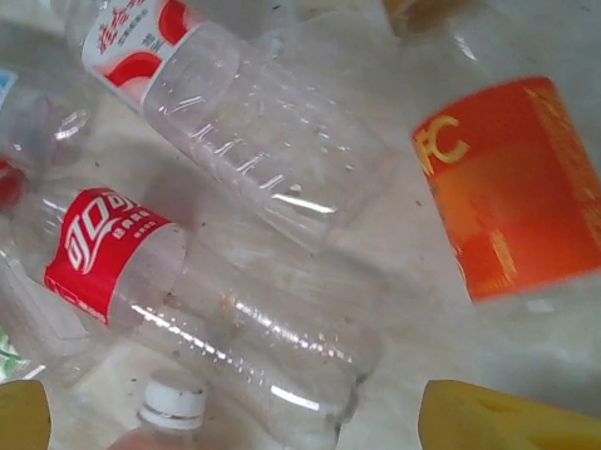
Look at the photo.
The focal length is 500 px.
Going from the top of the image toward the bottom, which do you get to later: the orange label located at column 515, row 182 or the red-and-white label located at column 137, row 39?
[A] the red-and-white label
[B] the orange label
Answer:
B
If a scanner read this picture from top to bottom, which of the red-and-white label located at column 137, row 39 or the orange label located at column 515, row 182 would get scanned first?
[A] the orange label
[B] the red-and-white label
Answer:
B
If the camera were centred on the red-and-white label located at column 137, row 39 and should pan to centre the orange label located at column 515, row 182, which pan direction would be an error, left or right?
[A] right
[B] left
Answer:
B
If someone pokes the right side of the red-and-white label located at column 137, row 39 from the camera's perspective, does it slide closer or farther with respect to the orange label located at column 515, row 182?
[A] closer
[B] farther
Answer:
B
